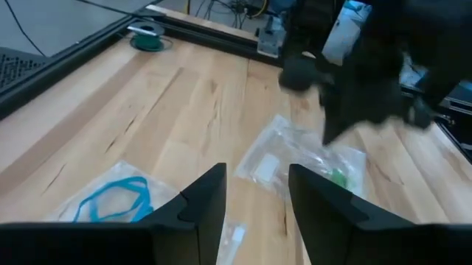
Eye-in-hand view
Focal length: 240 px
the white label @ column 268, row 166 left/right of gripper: right
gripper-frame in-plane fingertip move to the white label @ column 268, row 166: right 2.9 cm, down 9.3 cm
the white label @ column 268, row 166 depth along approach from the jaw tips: 18.8 cm
